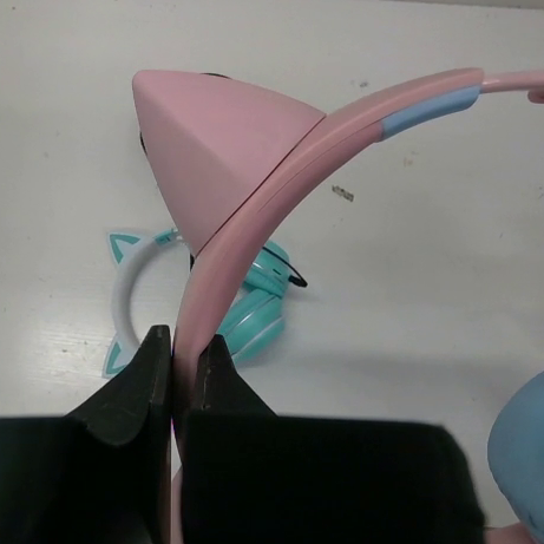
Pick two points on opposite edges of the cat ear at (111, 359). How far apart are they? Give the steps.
Real size ≈ 3.6 cm
Edges: (102, 370), (124, 347)
Size in the image = √((124 - 102)² + (370 - 347)²) = 32 px
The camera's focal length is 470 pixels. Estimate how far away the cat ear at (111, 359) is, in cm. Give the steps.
Distance from the camera = focal length · real size / size in the image = 470 · 3.6 / 32 = 52.9 cm
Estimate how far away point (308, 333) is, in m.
0.551
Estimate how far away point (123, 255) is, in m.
0.541
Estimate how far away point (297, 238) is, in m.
0.579
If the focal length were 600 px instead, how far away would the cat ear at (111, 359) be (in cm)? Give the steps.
Distance from the camera = focal length · real size / size in the image = 600 · 3.6 / 32 = 67.5 cm
